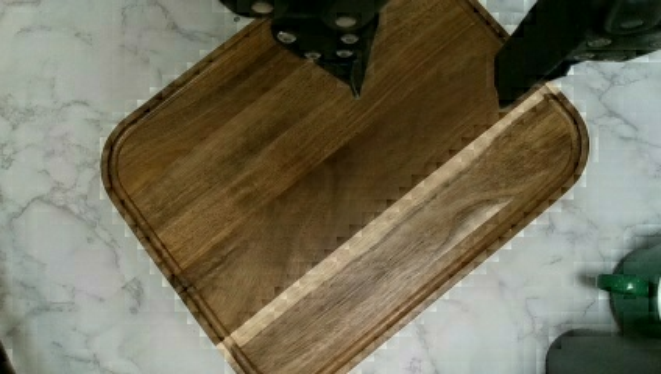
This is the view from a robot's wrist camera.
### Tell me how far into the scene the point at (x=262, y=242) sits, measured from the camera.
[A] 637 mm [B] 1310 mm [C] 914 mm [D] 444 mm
D

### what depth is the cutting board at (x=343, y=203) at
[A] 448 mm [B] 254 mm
A

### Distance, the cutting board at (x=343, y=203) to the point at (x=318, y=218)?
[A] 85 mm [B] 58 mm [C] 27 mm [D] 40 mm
C

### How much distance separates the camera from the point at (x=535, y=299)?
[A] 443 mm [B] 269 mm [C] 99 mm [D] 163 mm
A

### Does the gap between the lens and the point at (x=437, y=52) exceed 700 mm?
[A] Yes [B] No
B

